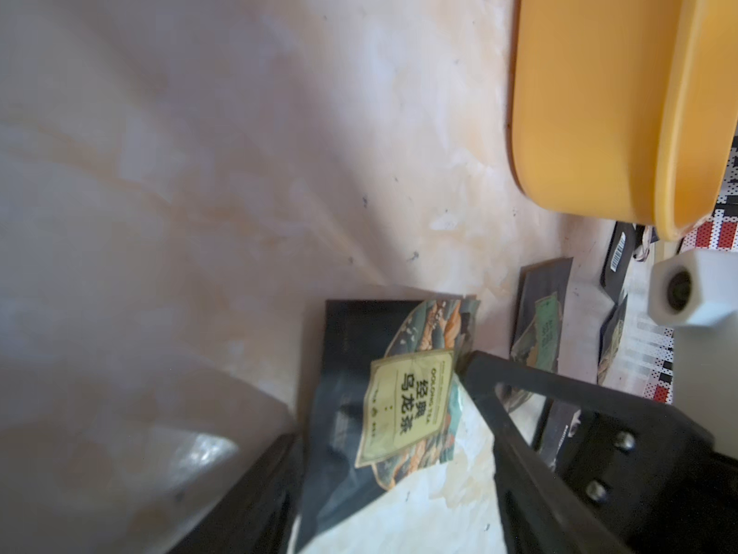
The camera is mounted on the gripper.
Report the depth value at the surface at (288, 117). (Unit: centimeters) 8.4
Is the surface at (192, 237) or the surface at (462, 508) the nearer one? surface at (192, 237)
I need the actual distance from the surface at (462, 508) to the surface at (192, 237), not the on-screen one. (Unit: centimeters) 20.6
